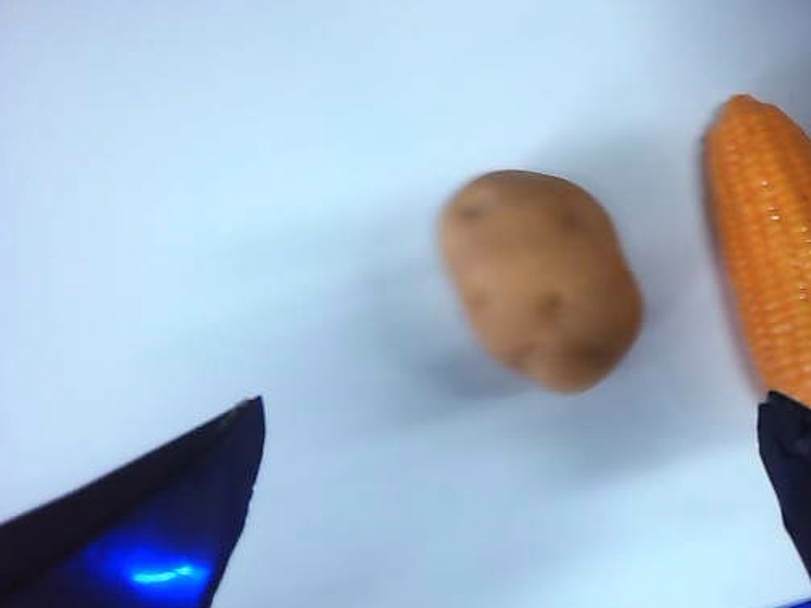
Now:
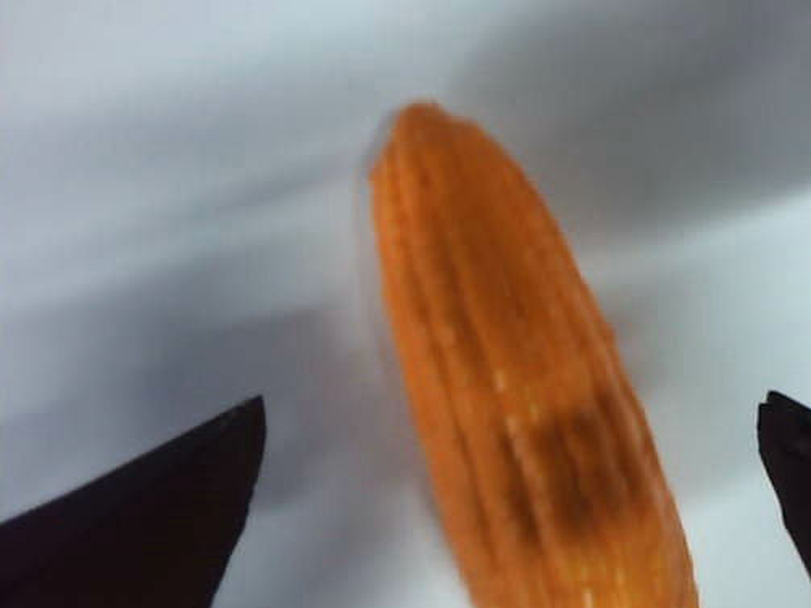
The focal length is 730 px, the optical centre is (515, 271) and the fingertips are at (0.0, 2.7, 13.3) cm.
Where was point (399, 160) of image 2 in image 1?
[733, 120]
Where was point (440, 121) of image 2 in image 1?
[755, 102]
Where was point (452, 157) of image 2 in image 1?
[765, 118]
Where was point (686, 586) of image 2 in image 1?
out of view
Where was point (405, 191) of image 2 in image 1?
[737, 136]
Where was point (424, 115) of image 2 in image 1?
[745, 99]
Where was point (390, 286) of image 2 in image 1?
[721, 191]
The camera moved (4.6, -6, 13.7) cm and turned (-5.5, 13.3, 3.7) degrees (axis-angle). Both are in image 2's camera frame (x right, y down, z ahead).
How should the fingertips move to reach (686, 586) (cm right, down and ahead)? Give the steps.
Match in image 1: out of view, so can't triangulate
Depth ~ 15.3 cm
Right of the camera = (x - centre x) * depth / focal length = (686 - 515) * 15.3 / 730 = 3.6 cm
Down from the camera = (y - centre y) * depth / focal length = (586 - 271) * 15.3 / 730 = 6.6 cm
From the fingertips = (right, down, depth) - fingertips = (3.6, 6.6, 15.3) - (0.0, 2.7, 13.3) = (3.6, 3.9, 2.0) cm
If I closed now, would that point be between the fingertips? no
